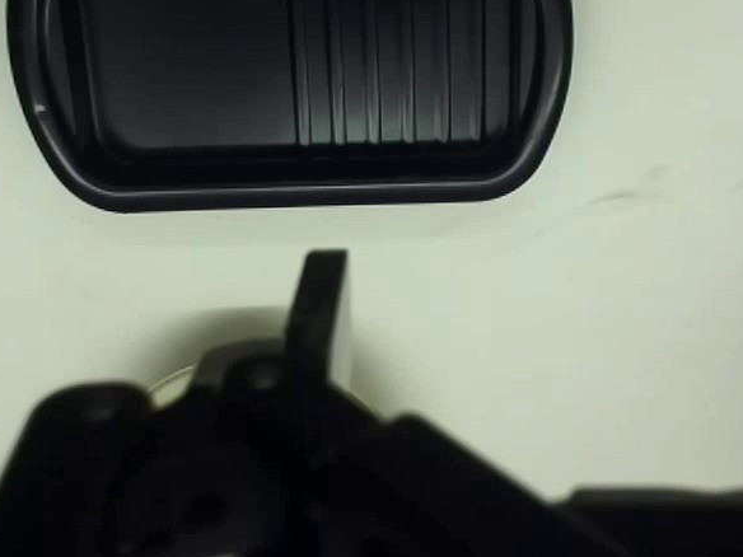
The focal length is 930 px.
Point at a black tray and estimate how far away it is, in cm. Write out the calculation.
Position in the image: (293, 36)
Edge pixels: (10, 48), (570, 35)
Span in the image = √((570 − 10)² + (48 − 35)²) = 560 px
Physical span ≈ 25.5 cm
Distance from the camera = focal length × physical span ÷ span in the image = 930 × 25.5 ÷ 560 = 42.3 cm
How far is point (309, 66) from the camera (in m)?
0.45
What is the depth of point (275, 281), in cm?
49.2
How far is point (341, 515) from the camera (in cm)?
9.4
